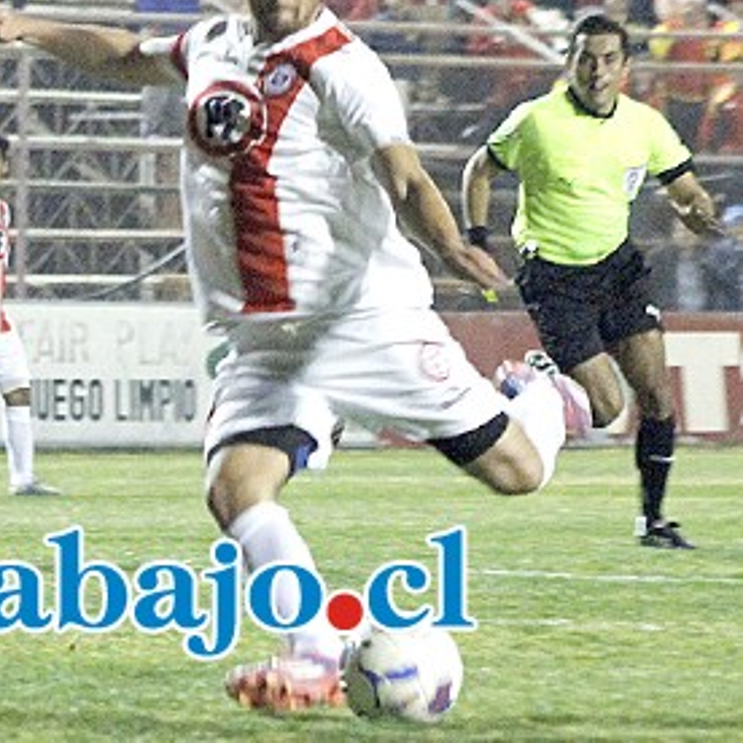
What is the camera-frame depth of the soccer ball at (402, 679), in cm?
1472.9
